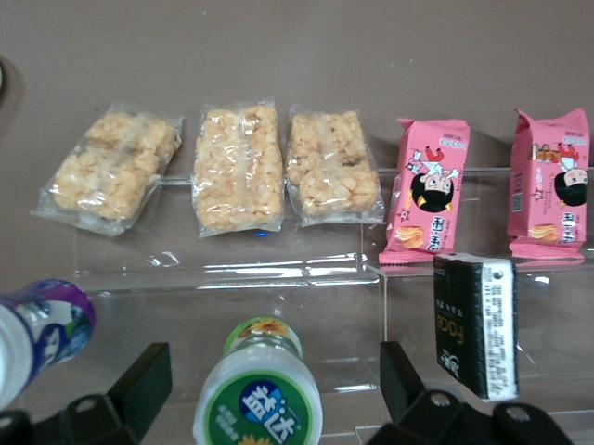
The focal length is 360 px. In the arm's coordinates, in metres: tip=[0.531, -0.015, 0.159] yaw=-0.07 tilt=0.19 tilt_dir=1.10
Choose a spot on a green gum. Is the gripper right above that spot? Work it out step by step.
Green gum: at (259, 396)
Going straight down, the gripper lands at: (277, 292)
Error right in the image ≈ -0.009 m
Error up in the image ≈ -0.020 m
Image right, in the arm's axes = (cos(yaw), sin(yaw)) = (cos(-0.07), sin(-0.07)) = (0.998, -0.070)
Image up, in the arm's axes = (-sin(yaw), cos(yaw)) = (0.070, 0.998)
Move = error right × image right + error up × image up = -0.009 × (0.998, -0.070) + (-0.020) × (0.070, 0.998) = (-0.010, -0.019) m
Target = tip + move = (0.531, -0.015) + (-0.010, -0.019) = (0.521, -0.034) m
Distance to move = √((-0.010)² + (-0.019)²) = 0.021 m
Lined up (within 0.02 m)? 0.021 ≥ 0.02, so no
